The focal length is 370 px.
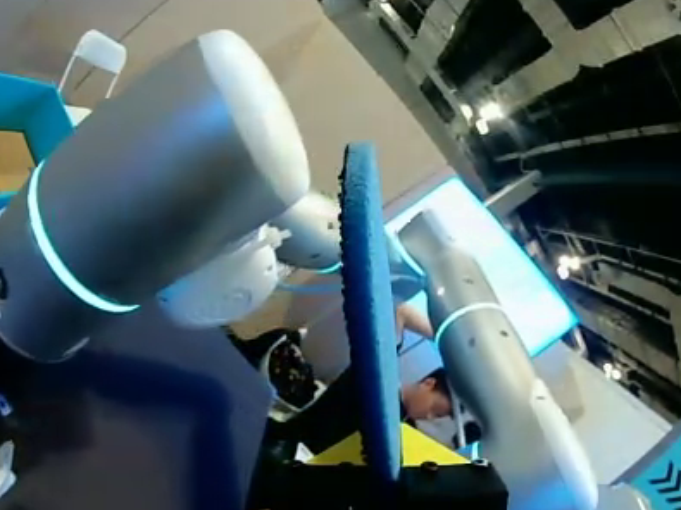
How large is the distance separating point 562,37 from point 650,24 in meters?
1.671

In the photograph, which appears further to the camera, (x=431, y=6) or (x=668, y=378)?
(x=431, y=6)

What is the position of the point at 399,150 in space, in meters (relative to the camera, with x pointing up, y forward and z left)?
(0.650, 2.179, -0.348)

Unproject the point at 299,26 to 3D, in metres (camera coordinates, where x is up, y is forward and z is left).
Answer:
(1.596, 2.188, 0.343)

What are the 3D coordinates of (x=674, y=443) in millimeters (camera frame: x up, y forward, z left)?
(-1023, 1157, -1813)

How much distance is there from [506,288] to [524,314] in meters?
0.153

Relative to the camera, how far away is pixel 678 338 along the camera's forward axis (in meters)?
4.461

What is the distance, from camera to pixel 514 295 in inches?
60.41

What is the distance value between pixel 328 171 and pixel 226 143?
2.159 metres

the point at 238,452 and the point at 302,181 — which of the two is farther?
the point at 238,452

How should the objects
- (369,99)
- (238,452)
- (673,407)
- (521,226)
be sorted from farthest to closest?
(521,226)
(673,407)
(369,99)
(238,452)

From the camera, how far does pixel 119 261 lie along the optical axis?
0.136 m

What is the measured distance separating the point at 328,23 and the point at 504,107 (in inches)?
236.52

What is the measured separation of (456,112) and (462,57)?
1.380 metres

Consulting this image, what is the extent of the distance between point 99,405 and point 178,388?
8.73 inches

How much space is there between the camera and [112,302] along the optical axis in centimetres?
14.7

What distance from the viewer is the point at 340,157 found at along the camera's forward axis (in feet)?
7.293

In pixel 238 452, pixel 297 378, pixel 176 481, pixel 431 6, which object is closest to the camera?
pixel 176 481

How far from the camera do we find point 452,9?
19.816ft

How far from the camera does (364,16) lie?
726.5 cm

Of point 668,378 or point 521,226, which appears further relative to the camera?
point 521,226

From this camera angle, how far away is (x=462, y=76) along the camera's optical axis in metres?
7.316

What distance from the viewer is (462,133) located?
779.5cm
